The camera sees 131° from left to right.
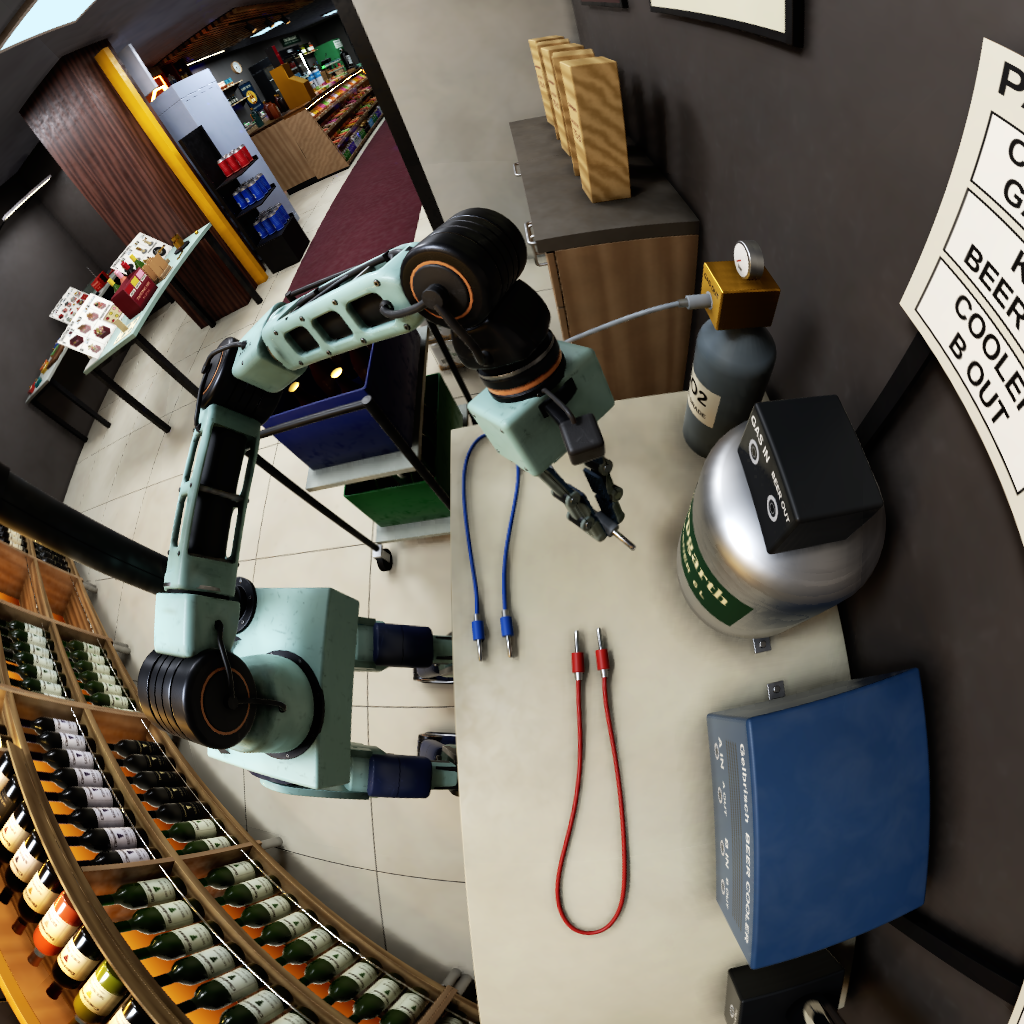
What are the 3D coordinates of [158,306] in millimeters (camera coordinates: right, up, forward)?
(-3888, 2260, 3467)

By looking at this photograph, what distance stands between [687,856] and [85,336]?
3.19 metres

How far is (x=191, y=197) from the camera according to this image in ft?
6.51

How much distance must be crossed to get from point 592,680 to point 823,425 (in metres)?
0.41

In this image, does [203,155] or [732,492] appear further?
[203,155]

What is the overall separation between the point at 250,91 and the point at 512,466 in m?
9.74

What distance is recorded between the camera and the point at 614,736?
50.7 cm

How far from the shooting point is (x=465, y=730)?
0.55m

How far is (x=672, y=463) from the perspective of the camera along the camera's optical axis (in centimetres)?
64.1

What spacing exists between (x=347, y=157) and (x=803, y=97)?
5.32m

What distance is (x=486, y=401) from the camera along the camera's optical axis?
1.093 ft

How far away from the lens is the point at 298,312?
1.055ft

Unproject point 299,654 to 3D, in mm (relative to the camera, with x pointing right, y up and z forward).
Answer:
(-279, -187, 522)

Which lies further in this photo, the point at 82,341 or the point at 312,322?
the point at 82,341

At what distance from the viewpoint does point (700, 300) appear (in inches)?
16.04

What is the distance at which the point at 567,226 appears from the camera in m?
0.81

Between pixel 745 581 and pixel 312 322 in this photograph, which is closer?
pixel 312 322

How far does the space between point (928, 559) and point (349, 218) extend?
3.97m

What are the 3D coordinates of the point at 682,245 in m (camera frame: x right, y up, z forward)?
(0.373, 0.583, 0.810)

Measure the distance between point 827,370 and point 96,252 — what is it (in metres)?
5.68

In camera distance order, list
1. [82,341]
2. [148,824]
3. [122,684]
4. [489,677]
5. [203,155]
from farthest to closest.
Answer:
[203,155] > [82,341] > [122,684] > [148,824] > [489,677]

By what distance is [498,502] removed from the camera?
26.74 inches

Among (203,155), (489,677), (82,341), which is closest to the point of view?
(489,677)
